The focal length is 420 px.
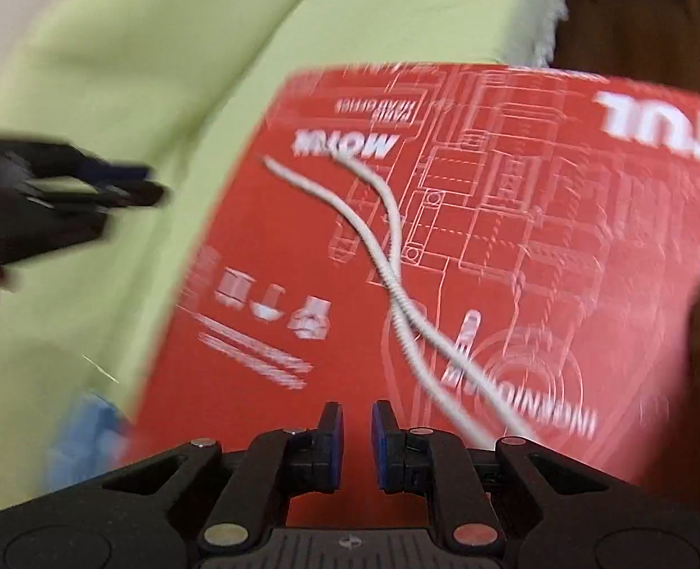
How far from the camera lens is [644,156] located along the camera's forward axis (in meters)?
0.187

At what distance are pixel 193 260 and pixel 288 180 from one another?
0.098m

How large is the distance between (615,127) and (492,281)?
127mm

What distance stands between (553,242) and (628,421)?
97mm

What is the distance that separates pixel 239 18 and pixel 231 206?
78.1 centimetres

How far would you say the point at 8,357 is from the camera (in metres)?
0.569

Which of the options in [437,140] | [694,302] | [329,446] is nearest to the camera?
[329,446]

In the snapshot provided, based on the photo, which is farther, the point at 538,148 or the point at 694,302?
the point at 538,148

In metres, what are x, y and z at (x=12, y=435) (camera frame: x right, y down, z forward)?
(-0.650, 0.273, 0.569)

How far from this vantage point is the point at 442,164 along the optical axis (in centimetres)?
24.4

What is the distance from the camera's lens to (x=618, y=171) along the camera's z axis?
193 millimetres

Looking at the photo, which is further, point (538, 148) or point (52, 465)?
point (52, 465)

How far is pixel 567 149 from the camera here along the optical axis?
21.1 cm

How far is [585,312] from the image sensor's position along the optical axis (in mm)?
179

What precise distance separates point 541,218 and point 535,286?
0.127 ft

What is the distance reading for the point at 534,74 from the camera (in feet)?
0.774

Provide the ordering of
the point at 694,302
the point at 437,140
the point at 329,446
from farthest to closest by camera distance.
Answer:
the point at 437,140 > the point at 694,302 > the point at 329,446

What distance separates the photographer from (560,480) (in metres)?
0.071

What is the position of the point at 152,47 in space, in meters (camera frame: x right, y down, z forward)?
(-0.402, -0.496, 0.696)

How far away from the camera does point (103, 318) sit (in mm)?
710

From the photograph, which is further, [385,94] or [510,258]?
[385,94]

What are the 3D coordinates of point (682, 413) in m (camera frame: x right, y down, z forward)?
(0.150, 0.054, 0.138)

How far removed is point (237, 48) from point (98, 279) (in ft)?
1.980
